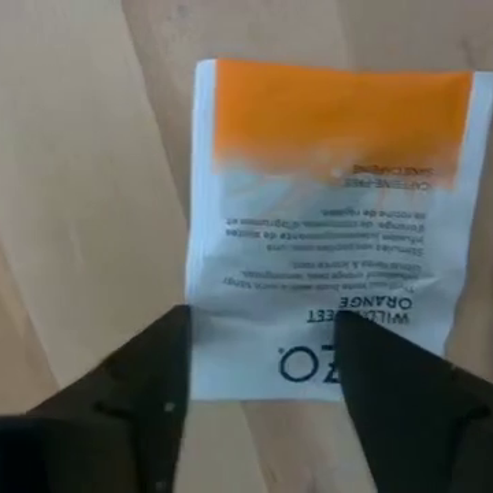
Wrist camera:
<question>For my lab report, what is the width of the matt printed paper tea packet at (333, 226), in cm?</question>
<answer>I'd put it at 6.6 cm.</answer>
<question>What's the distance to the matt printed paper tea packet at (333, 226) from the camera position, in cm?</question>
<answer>Close to 10.1 cm.</answer>
